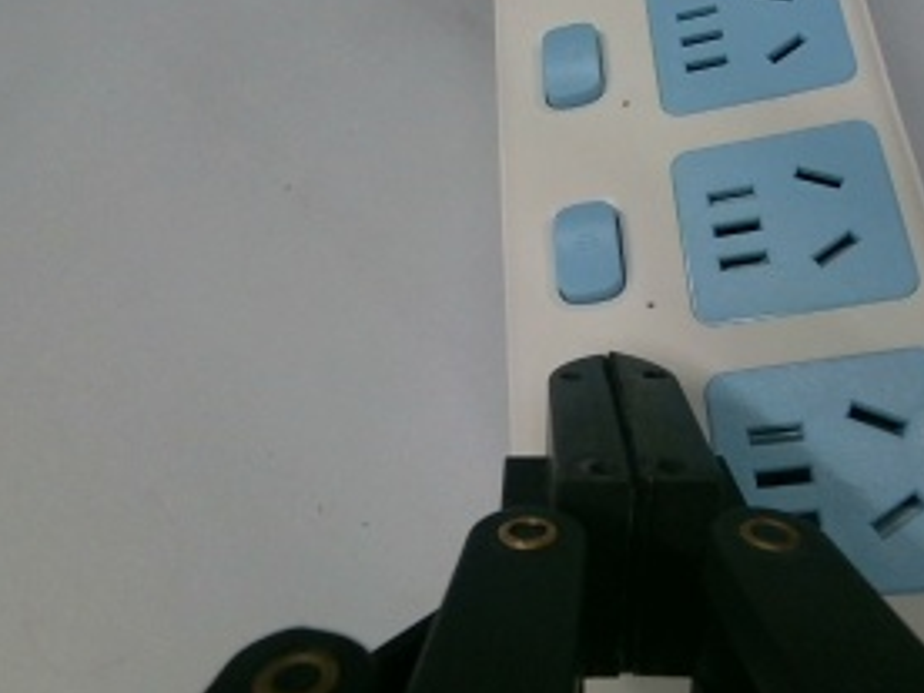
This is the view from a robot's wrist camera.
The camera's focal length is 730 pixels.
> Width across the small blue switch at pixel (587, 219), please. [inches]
Something like 0.4 inches.
